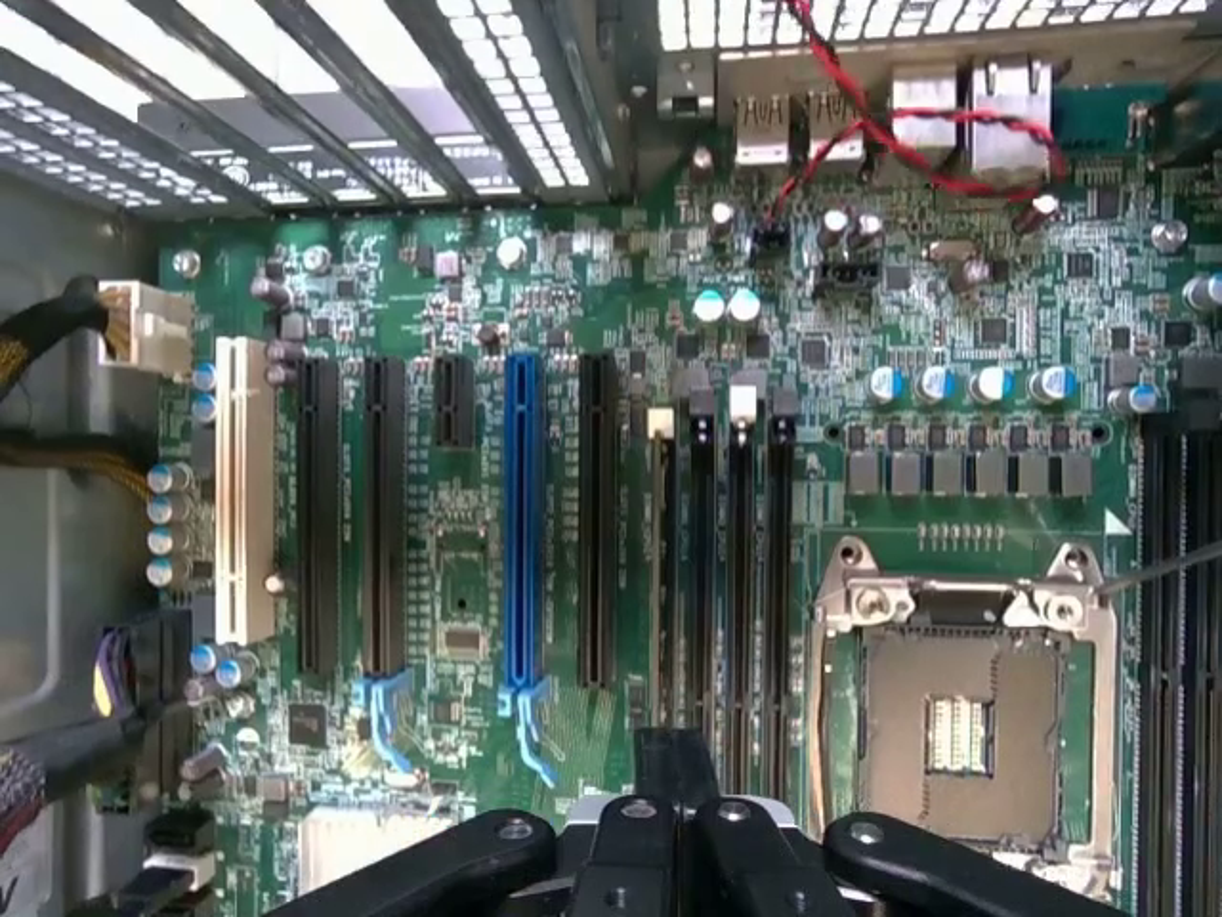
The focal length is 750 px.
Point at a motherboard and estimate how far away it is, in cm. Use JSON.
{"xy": [554, 482], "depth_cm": 21.2}
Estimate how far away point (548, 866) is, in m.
0.090
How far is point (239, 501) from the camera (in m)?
0.208
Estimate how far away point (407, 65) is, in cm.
13.9
